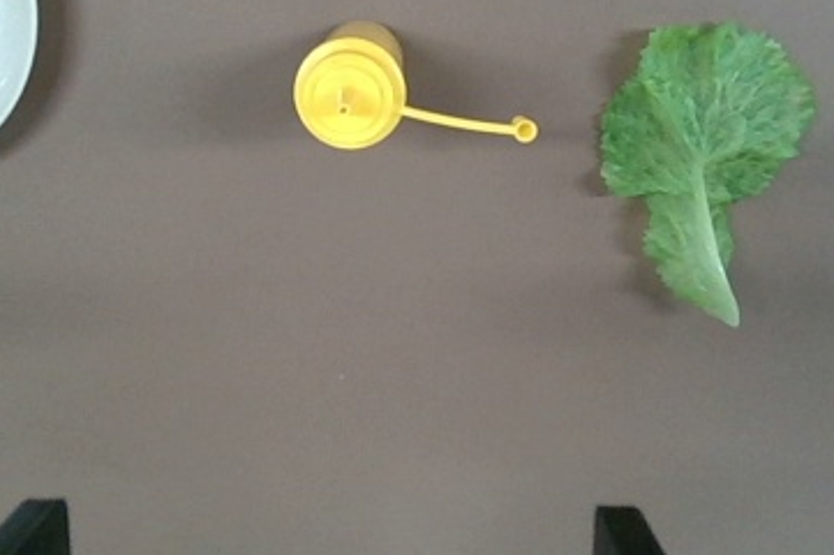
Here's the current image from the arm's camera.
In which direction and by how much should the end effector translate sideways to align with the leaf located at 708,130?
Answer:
Right by 188 mm.
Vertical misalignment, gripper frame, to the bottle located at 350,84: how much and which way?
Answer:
Up by 83 mm.
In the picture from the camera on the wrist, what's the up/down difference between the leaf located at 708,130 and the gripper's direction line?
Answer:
Up by 59 mm.
